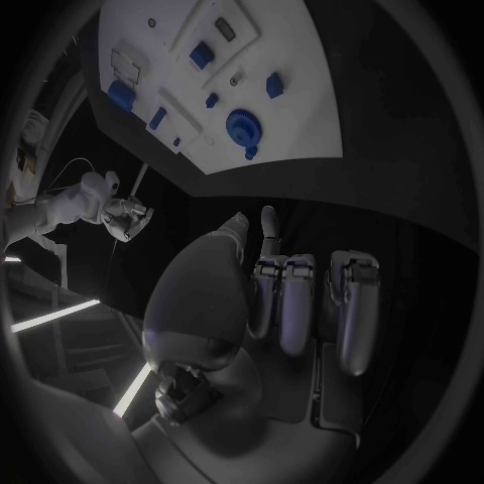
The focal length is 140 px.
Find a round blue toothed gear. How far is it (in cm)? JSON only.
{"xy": [242, 126], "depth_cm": 17.9}
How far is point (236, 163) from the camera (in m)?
0.30
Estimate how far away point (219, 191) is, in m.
0.50
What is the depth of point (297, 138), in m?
0.17
